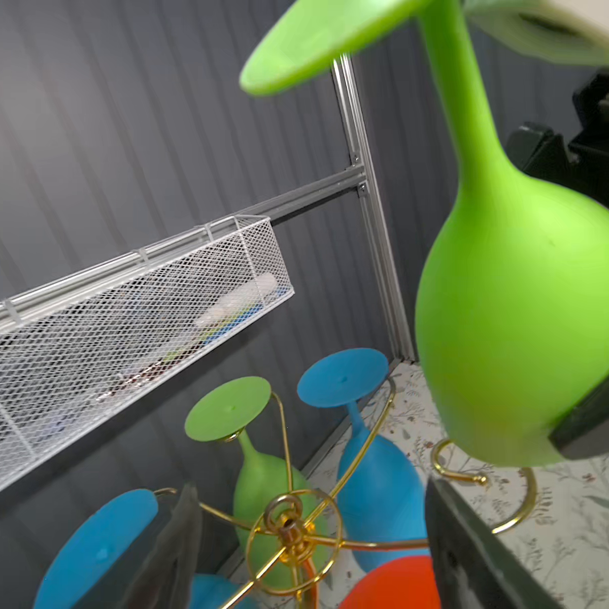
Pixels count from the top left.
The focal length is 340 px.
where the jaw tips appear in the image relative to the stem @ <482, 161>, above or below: Below.
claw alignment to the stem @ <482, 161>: Right by 4.0 cm, then up by 8.0 cm.
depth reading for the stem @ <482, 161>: 7.9 cm.
